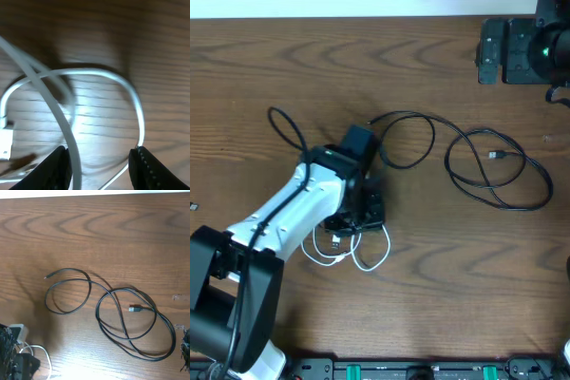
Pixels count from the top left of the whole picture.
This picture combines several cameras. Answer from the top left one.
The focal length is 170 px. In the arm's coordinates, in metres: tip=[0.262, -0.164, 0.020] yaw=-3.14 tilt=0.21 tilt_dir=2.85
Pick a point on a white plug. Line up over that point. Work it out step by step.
White plug: pixel (1, 143)
Where the gripper would land: (92, 122)
Error right in the picture ≈ -0.063 m
Error up in the picture ≈ -0.011 m
Picture right, in the arm's axes = (cos(yaw), sin(yaw)) = (cos(-3.14), sin(-3.14)) = (-1.000, -0.002)
Picture up, in the arm's axes = (-sin(yaw), cos(yaw)) = (0.002, -1.000)
Move = error right × picture right + error up × picture up = -0.063 × (-1.000, -0.002) + (-0.011) × (0.002, -1.000) = (0.063, 0.011) m
New position = tip + move = (0.262, -0.164) + (0.063, 0.011) = (0.325, -0.153) m
Distance to move = √(0.063² + 0.011²) = 0.064 m
Lined up already (within 0.02 m)? 0.064 ≥ 0.02, so no
